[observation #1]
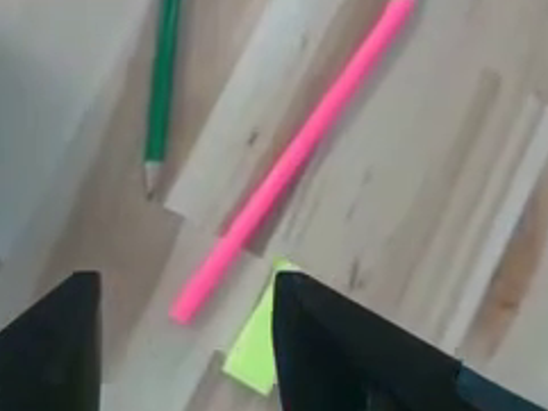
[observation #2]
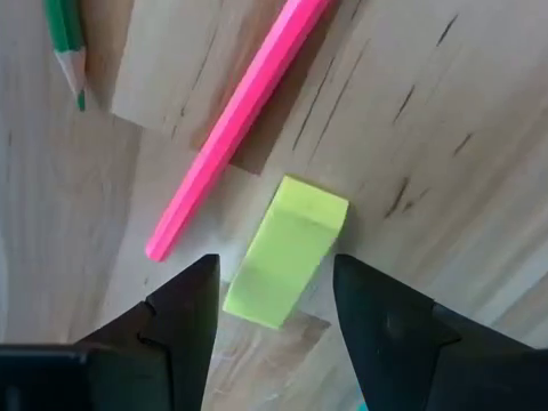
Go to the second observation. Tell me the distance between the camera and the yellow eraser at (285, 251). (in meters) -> 0.107 metres.
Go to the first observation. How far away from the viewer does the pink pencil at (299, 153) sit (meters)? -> I'd estimate 0.298 metres.
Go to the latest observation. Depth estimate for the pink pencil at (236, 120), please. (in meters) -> Estimated at 0.092 metres.
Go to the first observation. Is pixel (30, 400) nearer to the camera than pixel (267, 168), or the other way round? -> Pixel (30, 400).
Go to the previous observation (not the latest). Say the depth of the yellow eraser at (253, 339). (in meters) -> Approximately 0.295 metres.
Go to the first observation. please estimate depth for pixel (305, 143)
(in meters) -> Around 0.299 metres.
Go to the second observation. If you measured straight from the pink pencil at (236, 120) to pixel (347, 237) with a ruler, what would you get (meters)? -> Close to 0.048 metres.
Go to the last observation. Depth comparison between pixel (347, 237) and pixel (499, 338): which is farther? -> That would be pixel (347, 237).
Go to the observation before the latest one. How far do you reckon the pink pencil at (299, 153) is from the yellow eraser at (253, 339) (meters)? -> It's about 0.076 metres.
